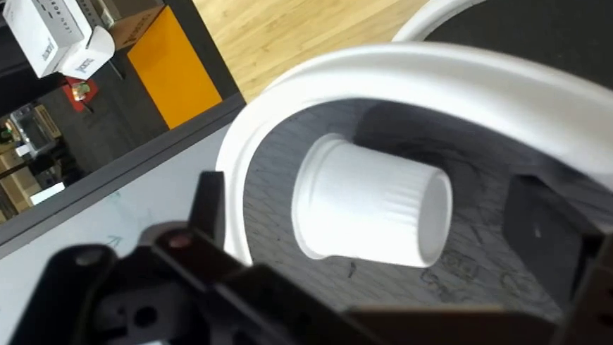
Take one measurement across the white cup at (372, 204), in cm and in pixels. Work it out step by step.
Actual size ≈ 4.0 cm
Endpoints: (368, 259), (376, 151)
Apparent size = √((376 - 368)² + (259 - 151)²) = 108 px
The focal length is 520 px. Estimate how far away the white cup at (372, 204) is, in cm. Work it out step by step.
Depth = focal length × actual size / apparent size = 520 × 4.0 / 108 = 19.3 cm
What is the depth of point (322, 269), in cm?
28.4
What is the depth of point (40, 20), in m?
1.93
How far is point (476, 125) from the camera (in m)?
0.16
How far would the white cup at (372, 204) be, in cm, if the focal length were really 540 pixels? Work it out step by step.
Depth = focal length × actual size / apparent size = 540 × 4.0 / 108 = 20.0 cm
